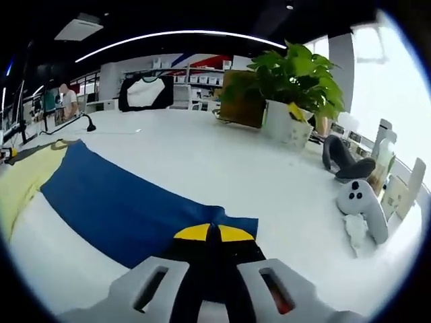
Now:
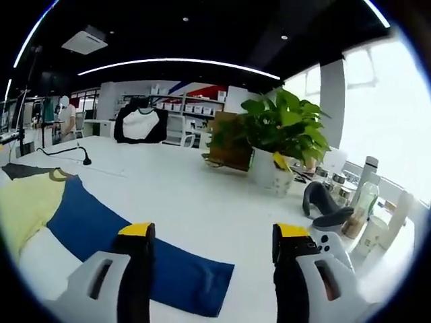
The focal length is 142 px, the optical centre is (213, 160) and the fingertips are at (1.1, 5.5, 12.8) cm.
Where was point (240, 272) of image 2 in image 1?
[264, 224]
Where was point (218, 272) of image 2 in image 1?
[243, 227]
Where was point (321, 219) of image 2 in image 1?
[343, 171]
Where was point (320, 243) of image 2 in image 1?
[350, 192]
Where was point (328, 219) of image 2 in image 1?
[350, 171]
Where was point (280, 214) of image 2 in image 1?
[301, 166]
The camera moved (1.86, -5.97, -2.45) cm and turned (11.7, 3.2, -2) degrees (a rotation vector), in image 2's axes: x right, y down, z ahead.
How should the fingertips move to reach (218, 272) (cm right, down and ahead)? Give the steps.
In image 1: (243, 227)
Lens distortion: too large to triangulate
Estimated depth ≈ 14.7 cm
Right of the camera ≈ 0.6 cm
Down from the camera ≈ 15.0 cm
Offset = (right, down, depth) - fingertips = (0.6, 15.0, 14.7) - (1.1, 5.5, 12.8) = (-0.5, 9.5, 1.9) cm
Between the fingers? no
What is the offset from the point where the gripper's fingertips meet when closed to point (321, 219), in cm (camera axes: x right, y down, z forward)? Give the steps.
In image 1: (343, 171)
Lens distortion: too large to triangulate
Estimated depth ≈ 23.5 cm
Right of the camera ≈ 24.6 cm
Down from the camera ≈ 13.3 cm
Offset = (right, down, depth) - fingertips = (24.6, 13.3, 23.5) - (1.1, 5.5, 12.8) = (23.5, 7.8, 10.7) cm
Between the fingers? no
